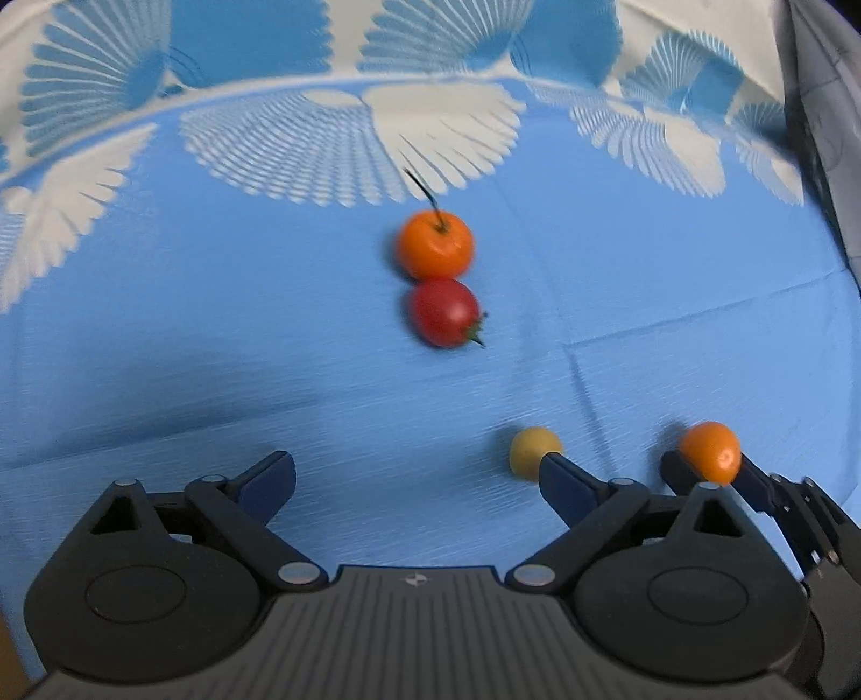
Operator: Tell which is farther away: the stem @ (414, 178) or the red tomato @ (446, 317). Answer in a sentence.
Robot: From the camera's viewpoint, the farther of the stem @ (414, 178) and the red tomato @ (446, 317) is the stem.
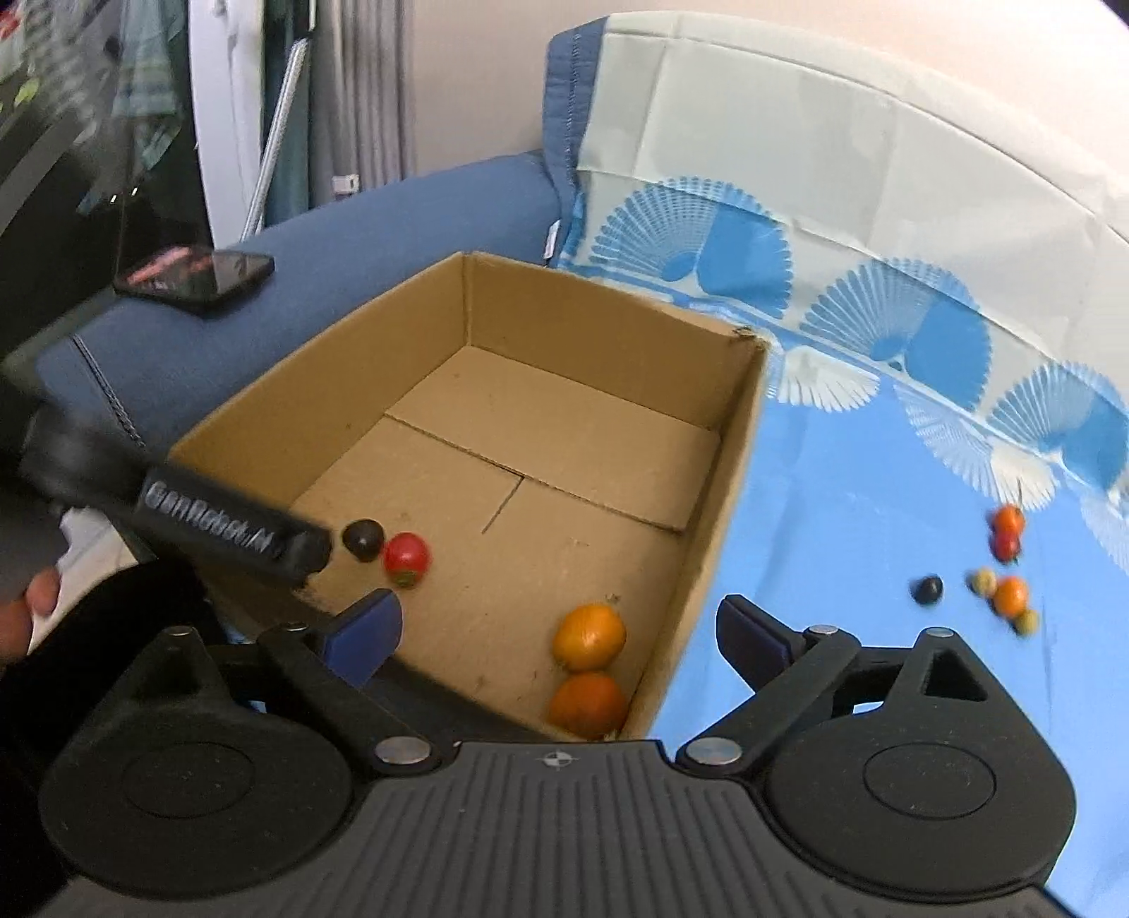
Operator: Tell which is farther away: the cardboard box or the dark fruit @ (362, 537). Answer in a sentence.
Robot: From the camera's viewpoint, the farther of the cardboard box and the dark fruit @ (362, 537) is the cardboard box.
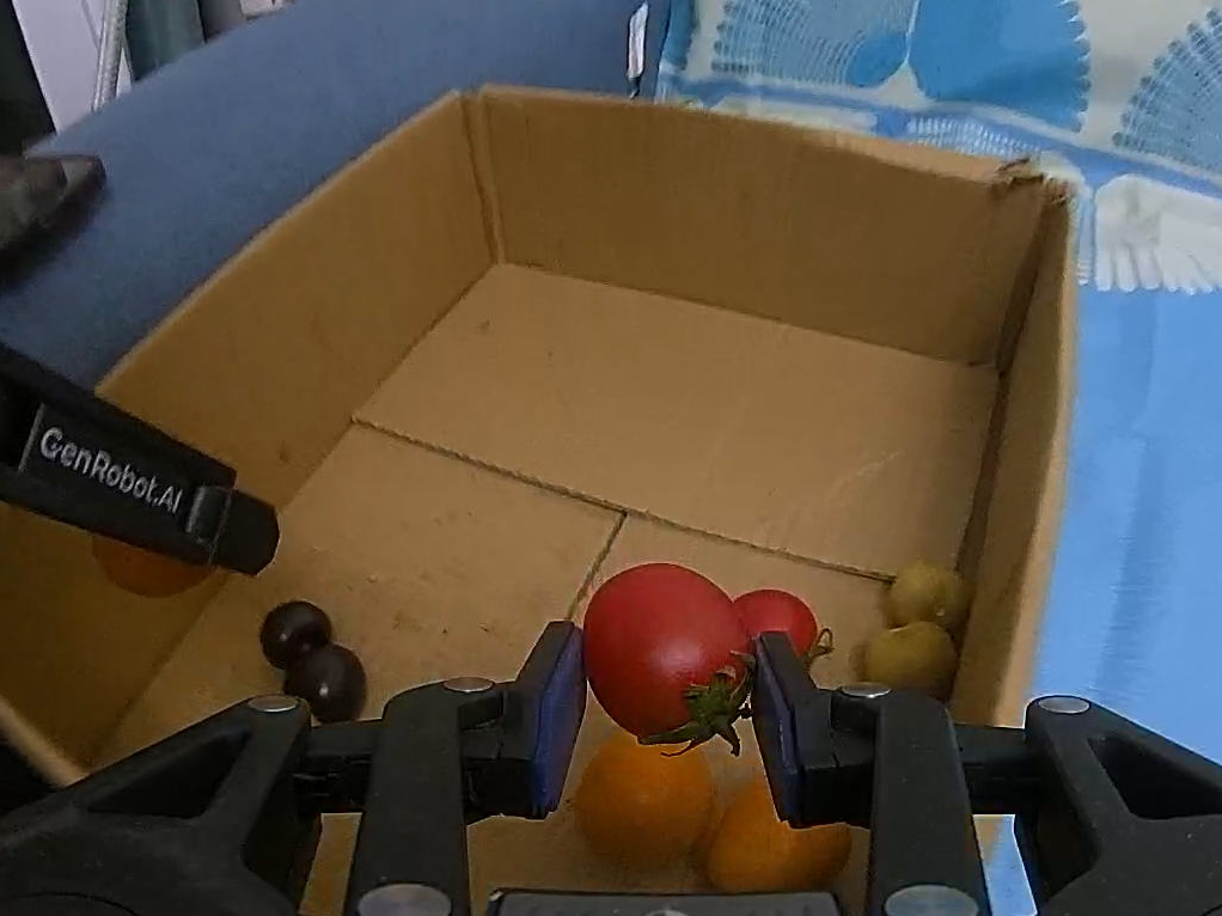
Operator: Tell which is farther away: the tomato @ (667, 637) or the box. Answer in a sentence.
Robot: From the camera's viewpoint, the farther of the tomato @ (667, 637) and the box is the box.
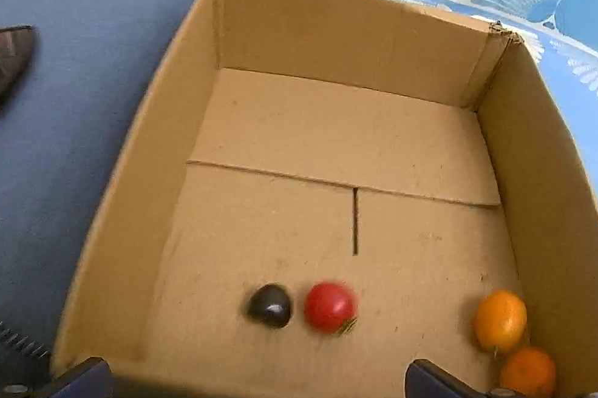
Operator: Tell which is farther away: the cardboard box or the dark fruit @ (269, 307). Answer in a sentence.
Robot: From the camera's viewpoint, the farther of the cardboard box and the dark fruit @ (269, 307) is the cardboard box.
